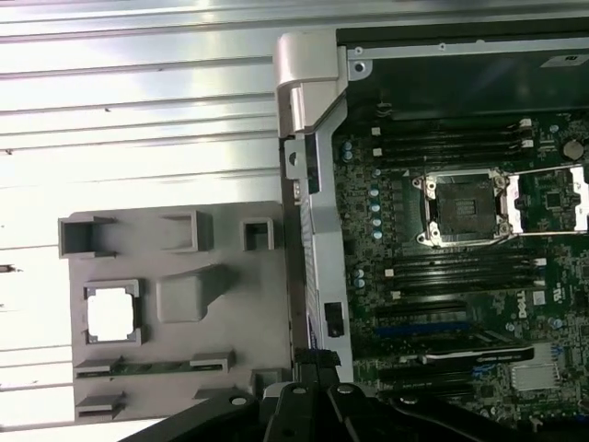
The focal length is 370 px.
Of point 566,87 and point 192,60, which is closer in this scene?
point 566,87

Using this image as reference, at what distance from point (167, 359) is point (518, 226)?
0.37 metres

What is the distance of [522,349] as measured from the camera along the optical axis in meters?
0.29

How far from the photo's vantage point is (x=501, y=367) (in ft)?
1.17

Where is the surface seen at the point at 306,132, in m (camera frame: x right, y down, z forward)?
(0.007, -0.057, 0.223)

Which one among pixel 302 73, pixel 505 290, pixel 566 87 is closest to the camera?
pixel 302 73

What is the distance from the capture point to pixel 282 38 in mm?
213

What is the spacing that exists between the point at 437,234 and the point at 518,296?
0.10 m

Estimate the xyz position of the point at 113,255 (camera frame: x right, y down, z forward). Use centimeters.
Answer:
(-18.0, 3.0, 35.9)

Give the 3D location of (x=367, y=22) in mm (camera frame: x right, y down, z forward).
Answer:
(78, -215, 383)

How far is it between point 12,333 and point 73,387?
8.4cm

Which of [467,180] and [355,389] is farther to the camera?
[467,180]

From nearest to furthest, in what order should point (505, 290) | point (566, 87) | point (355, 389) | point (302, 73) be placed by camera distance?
point (355, 389)
point (302, 73)
point (566, 87)
point (505, 290)

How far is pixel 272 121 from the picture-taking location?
376 millimetres

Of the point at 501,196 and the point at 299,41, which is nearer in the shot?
the point at 299,41

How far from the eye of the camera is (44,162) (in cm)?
37.2

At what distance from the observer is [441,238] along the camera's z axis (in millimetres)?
360

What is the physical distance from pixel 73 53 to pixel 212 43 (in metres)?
0.15

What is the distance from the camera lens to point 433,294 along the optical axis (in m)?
0.36

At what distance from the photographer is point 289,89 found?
0.22 meters

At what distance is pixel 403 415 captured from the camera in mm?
104

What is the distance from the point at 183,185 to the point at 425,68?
25.0cm

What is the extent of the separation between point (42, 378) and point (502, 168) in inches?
20.03
